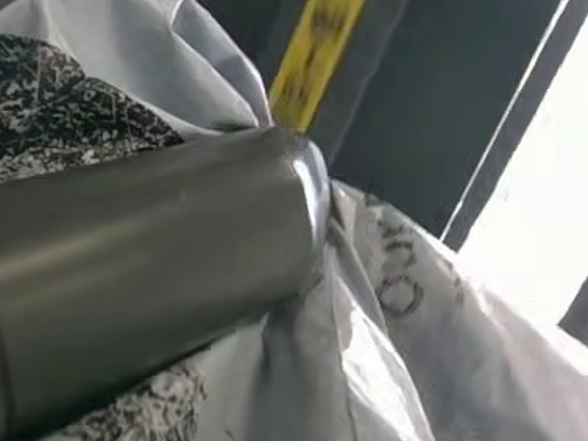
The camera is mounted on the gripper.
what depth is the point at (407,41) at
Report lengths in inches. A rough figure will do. approx. 11 in
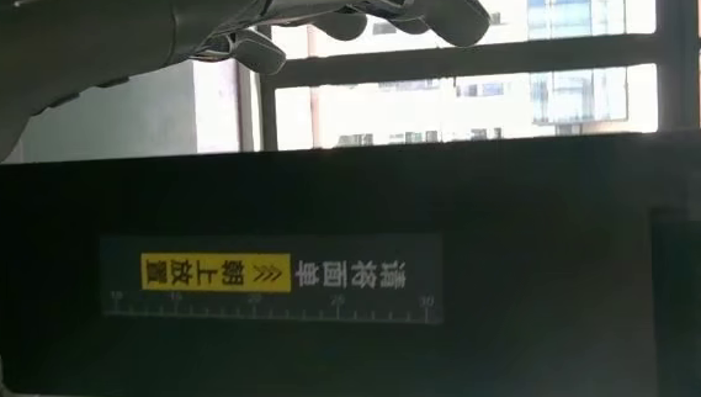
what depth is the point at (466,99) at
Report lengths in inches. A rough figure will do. approx. 112 in
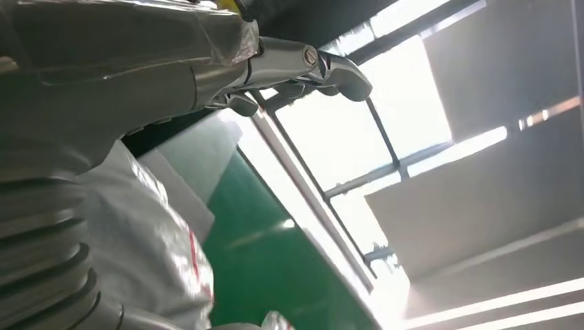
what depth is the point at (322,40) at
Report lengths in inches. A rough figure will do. approx. 11 in
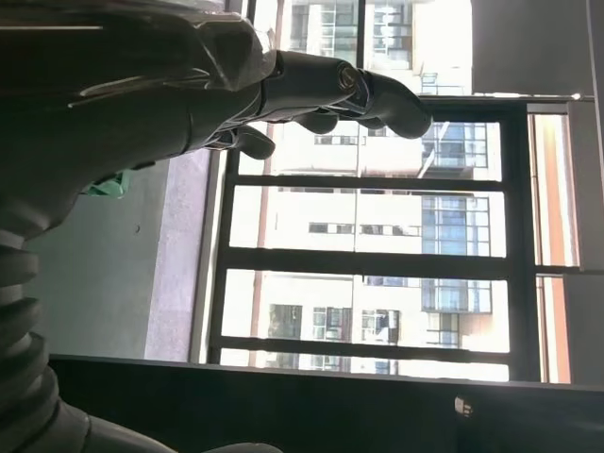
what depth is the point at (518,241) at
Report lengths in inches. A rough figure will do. approx. 106 in
